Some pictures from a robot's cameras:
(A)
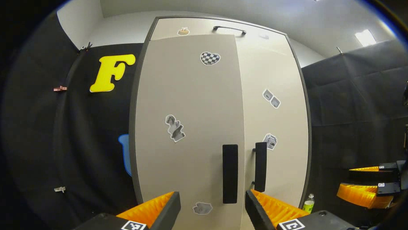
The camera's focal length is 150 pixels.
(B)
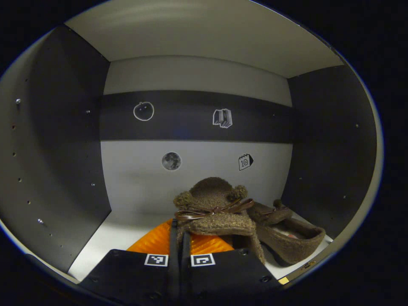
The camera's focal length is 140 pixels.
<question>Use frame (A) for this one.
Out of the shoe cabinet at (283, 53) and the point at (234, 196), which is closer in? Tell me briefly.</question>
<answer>The point at (234, 196), it seems.</answer>
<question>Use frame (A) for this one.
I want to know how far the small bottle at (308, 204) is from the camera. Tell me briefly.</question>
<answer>46.8 cm from the camera.</answer>
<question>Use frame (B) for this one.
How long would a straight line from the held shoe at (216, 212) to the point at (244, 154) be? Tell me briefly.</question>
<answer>Best guess: 21.5 cm.</answer>
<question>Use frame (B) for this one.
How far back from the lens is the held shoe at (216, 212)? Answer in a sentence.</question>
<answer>That's 11.4 cm.</answer>
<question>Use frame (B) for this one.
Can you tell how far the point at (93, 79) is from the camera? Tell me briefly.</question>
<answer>Depth: 16.4 cm.</answer>
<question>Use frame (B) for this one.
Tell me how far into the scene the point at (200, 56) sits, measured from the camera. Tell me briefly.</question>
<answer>24.4 cm or so.</answer>
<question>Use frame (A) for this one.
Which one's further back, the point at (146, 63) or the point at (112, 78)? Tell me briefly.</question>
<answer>Probably the point at (112, 78).</answer>
